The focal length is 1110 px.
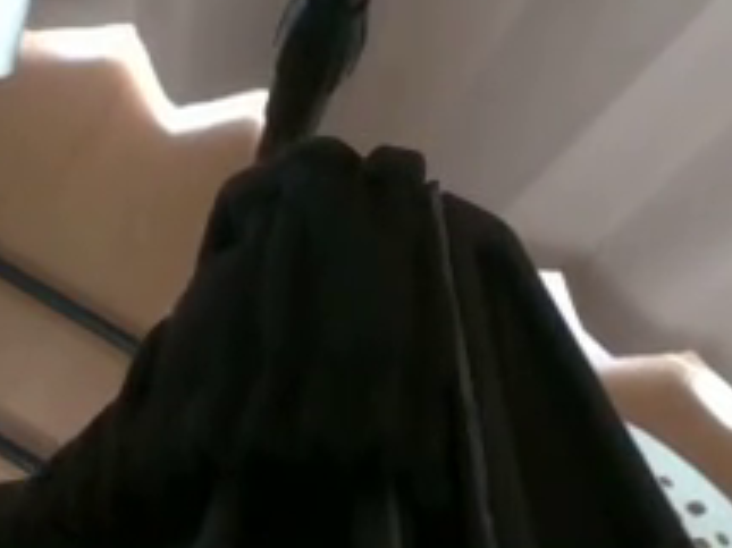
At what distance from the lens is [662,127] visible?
0.983 meters

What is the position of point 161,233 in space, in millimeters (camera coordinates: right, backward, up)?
(-232, -1252, 45)

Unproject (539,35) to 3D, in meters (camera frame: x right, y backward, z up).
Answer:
(0.153, -0.992, 0.210)

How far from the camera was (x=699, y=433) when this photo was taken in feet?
4.395

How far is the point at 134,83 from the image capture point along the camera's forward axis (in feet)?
4.288

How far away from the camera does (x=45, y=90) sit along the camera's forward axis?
4.185ft

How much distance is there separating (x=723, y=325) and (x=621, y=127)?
0.308 metres

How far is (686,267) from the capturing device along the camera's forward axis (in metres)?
1.148

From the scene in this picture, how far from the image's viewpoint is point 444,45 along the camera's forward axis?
105.9 centimetres

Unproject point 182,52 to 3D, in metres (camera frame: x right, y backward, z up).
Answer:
(-0.197, -1.185, 0.236)

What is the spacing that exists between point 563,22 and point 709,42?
0.134 m

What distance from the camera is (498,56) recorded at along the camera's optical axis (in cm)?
104.4

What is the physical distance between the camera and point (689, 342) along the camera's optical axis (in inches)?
49.52

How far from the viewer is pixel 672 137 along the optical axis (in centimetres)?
99.0

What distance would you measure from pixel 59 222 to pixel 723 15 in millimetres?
731

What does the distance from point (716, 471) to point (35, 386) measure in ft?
2.575
